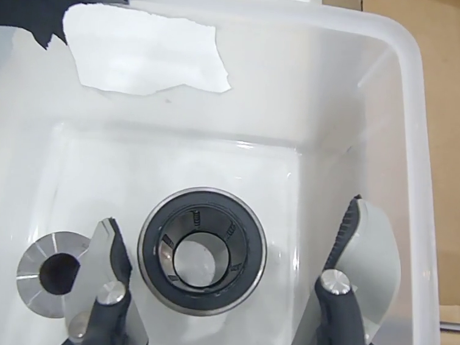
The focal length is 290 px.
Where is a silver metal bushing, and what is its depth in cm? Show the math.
Pixel: (53, 273)
Edge pixels: (33, 312), (61, 232)
Size in the image = √((61 − 33)² + (312 − 232)²) = 85 px
Physical size ≈ 3.6 cm
Distance = focal length × physical size / size in the image = 290 × 3.6 / 85 = 12.3 cm
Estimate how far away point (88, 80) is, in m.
0.156
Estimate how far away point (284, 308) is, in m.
0.184
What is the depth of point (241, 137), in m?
0.202
